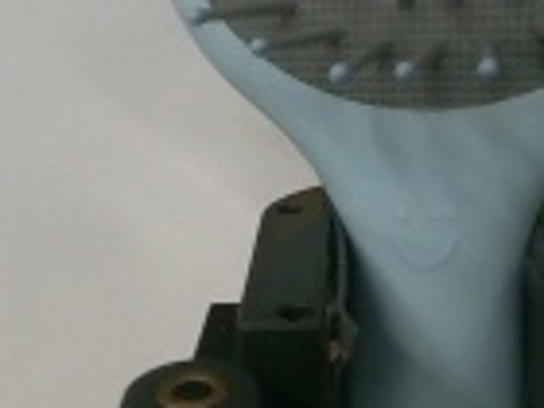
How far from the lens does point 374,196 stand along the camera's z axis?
81mm

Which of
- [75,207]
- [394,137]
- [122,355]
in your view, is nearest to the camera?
[394,137]

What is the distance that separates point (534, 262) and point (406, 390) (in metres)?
0.018

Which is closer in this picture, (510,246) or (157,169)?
(510,246)

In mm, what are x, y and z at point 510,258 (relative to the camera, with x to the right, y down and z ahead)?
(24, 5, 82)

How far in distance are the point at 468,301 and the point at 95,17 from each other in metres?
0.298

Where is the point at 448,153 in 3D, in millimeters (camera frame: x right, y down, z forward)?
(17, -5, 80)

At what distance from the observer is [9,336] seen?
0.263 metres

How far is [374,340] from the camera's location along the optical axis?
0.085m

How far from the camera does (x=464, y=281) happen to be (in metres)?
0.082

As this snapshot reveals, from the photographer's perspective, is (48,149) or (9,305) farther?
(48,149)

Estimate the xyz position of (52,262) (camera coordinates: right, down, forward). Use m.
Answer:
(-0.070, 0.019, 0.277)

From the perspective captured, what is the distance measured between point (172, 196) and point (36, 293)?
0.173 feet

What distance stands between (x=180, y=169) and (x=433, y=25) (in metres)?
0.217

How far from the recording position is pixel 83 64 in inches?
13.20

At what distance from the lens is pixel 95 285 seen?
10.57 inches

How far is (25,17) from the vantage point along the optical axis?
0.360 meters

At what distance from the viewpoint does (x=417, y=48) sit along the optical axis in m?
0.081

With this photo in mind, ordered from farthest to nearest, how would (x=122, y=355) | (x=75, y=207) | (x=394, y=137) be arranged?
(x=75, y=207) → (x=122, y=355) → (x=394, y=137)

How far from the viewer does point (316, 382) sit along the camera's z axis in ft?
0.233

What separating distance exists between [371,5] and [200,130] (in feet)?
0.734

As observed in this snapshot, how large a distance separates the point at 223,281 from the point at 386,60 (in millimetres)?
184

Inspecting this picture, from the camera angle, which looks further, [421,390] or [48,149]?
[48,149]
